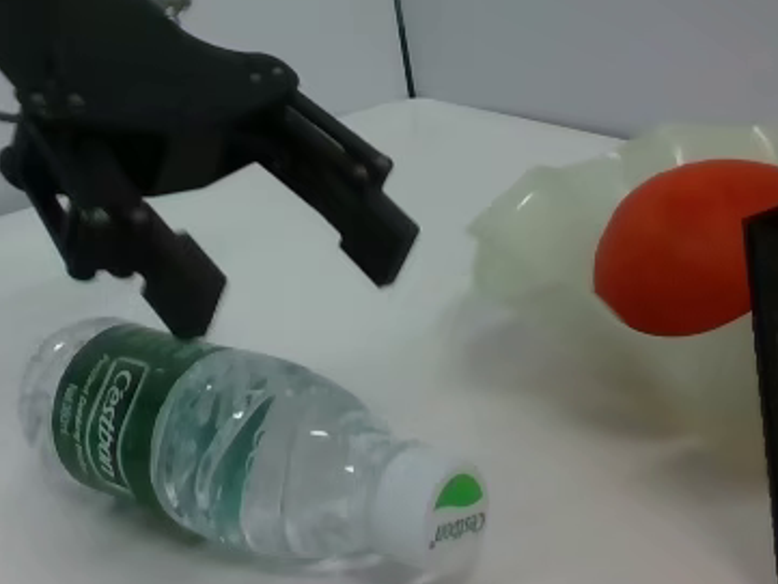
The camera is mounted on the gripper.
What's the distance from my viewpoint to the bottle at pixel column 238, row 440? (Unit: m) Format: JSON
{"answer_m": 0.392}

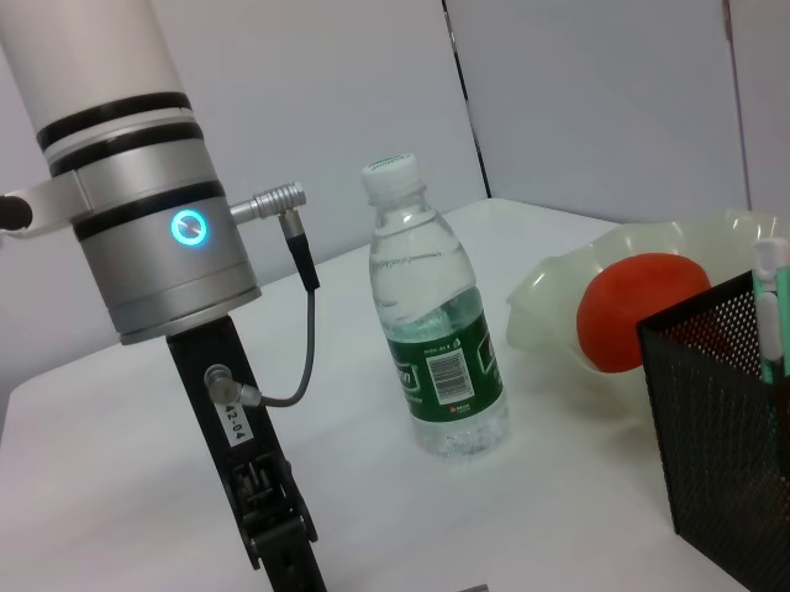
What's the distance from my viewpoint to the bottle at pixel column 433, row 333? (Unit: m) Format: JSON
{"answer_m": 0.409}

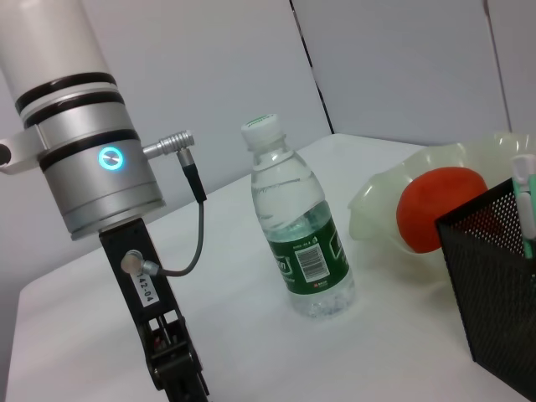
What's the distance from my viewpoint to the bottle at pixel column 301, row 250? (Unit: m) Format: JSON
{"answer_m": 0.411}

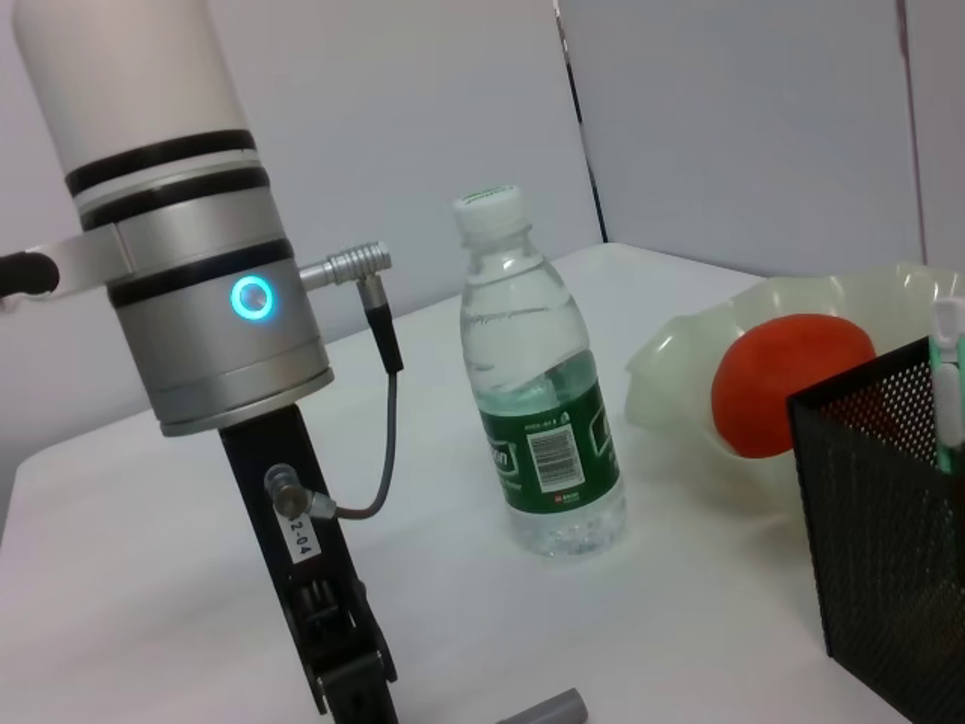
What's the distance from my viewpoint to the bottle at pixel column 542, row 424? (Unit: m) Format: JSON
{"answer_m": 0.412}

